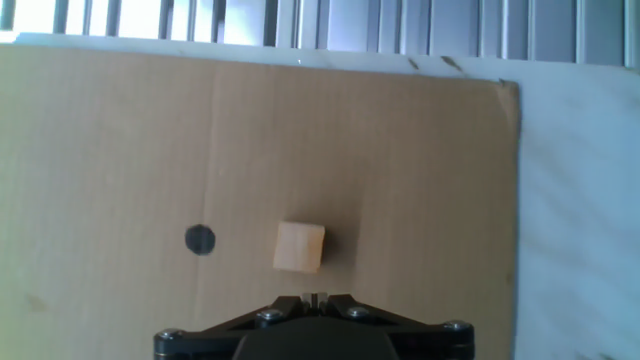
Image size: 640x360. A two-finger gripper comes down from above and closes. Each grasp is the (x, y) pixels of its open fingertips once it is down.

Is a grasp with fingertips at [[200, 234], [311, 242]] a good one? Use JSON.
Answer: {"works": false, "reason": "finger_hits_object"}

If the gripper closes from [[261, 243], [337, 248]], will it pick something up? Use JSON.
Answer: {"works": true}

